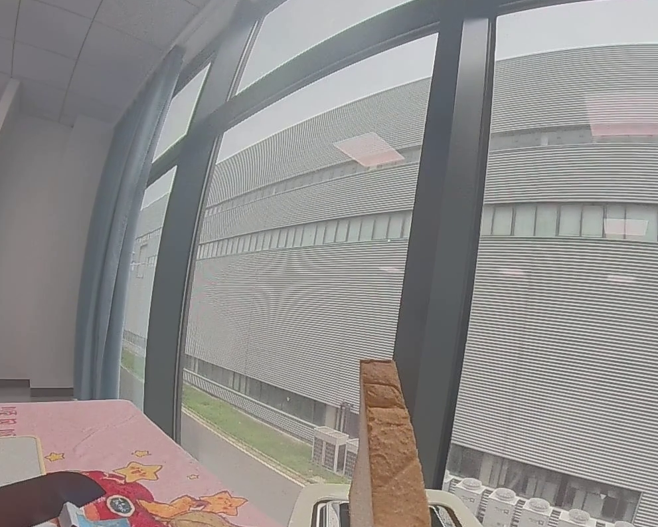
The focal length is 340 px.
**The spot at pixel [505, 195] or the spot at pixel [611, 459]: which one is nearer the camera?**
When the spot at pixel [505, 195] and the spot at pixel [611, 459] are compared by distance to the camera, the closer is the spot at pixel [611, 459].

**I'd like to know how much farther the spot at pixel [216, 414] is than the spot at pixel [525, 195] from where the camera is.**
Taking the spot at pixel [525, 195] as the reference, the spot at pixel [216, 414] is farther away by 69.6 cm.

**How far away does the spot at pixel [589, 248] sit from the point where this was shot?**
The distance from the camera to the spot at pixel [589, 248] is 50.9 cm.

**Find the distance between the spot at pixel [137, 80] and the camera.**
The distance between the lens and the spot at pixel [137, 80] is 271.8 cm.

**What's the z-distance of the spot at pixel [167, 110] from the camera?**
From the lens, the spot at pixel [167, 110] is about 237.4 cm away.

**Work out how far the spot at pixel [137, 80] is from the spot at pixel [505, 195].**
The estimated distance from the spot at pixel [505, 195] to the spot at pixel [137, 80] is 317.2 cm.

